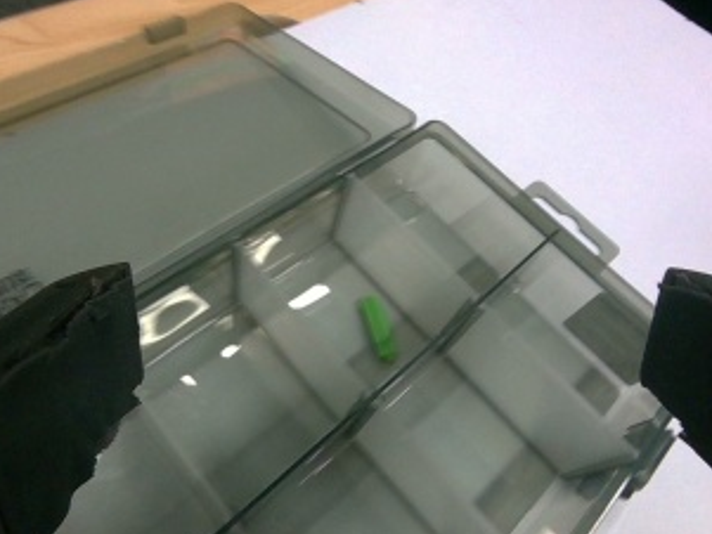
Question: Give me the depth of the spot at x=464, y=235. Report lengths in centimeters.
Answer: 22.3 centimeters

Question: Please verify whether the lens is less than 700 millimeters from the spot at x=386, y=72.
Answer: Yep

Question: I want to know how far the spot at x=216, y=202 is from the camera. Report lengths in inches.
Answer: 8.1 inches

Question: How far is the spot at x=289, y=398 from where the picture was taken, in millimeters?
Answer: 179 millimeters

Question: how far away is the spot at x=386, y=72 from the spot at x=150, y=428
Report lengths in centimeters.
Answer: 20.8 centimeters

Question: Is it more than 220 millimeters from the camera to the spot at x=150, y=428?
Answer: Nope

